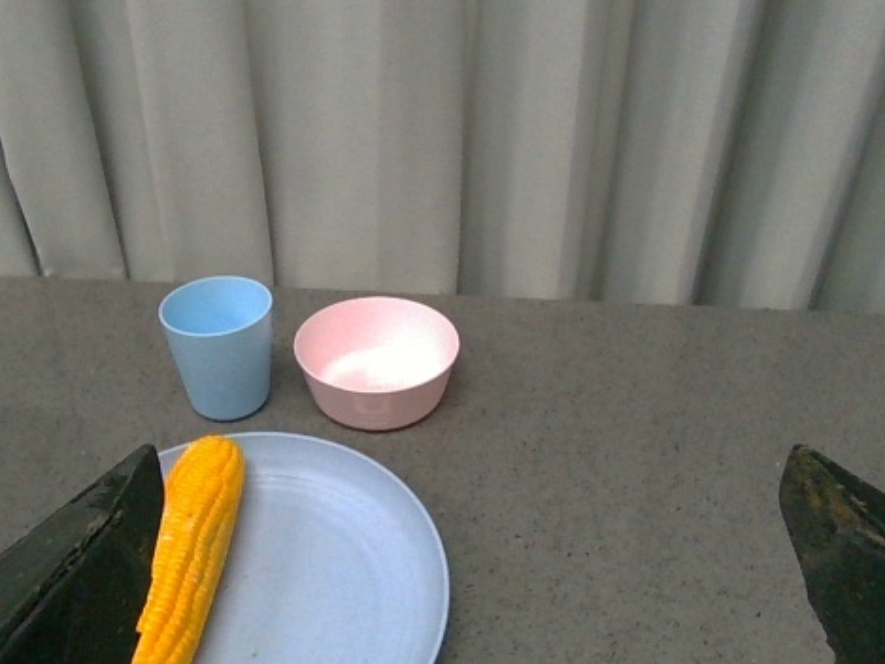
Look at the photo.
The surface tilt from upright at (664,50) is 2 deg.
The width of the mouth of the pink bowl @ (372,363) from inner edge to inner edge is 0.112 metres.
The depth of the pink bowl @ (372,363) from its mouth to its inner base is 0.043 metres.
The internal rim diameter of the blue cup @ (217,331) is 0.069 metres.
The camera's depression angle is 33 deg.
